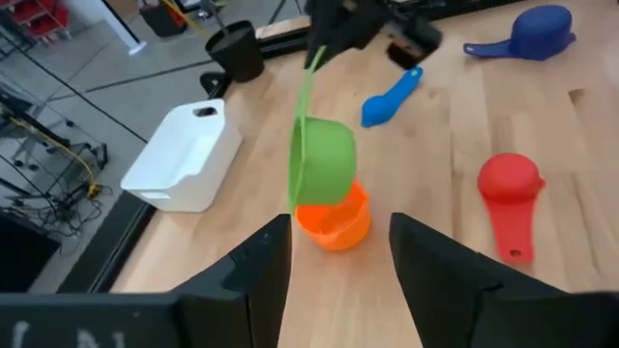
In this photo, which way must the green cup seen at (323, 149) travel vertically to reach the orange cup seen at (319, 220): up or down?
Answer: Down
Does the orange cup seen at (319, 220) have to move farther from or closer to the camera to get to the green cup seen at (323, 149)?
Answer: Closer
